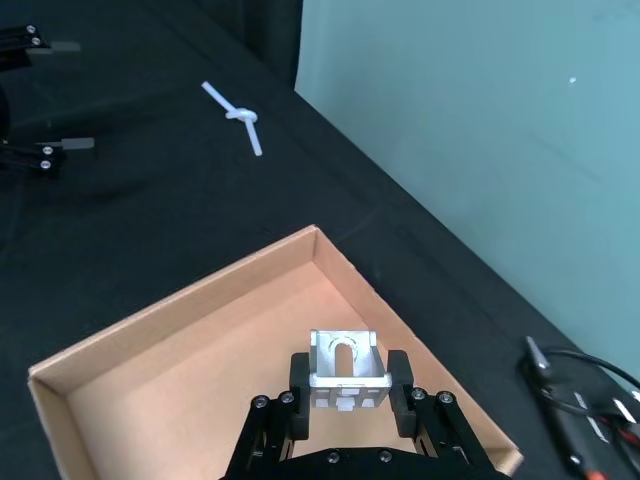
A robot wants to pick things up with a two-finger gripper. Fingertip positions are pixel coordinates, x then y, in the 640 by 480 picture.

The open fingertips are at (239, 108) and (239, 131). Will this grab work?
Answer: No

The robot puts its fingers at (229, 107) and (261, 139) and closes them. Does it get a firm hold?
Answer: No

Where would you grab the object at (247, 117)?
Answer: [[220, 133], [267, 113]]

